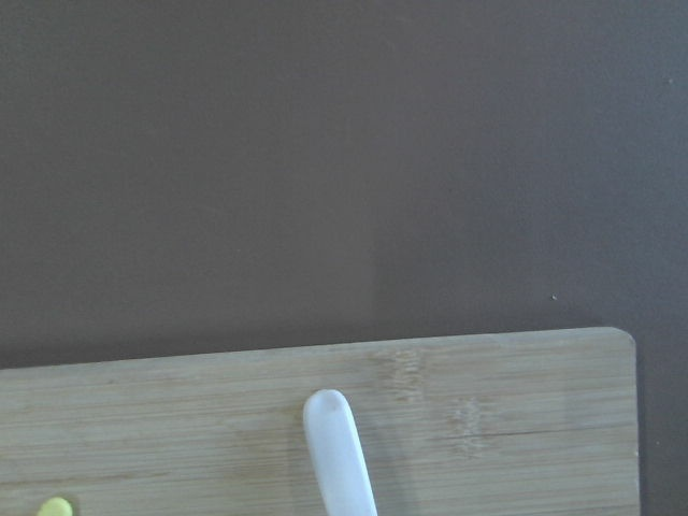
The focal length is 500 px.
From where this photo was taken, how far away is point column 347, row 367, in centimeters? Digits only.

18.0

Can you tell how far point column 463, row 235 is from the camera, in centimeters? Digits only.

19.4

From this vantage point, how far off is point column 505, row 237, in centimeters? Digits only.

19.4

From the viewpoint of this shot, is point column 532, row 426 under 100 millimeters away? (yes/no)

No

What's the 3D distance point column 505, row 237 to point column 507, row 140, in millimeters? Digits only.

37

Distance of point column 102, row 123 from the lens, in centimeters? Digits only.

18.9

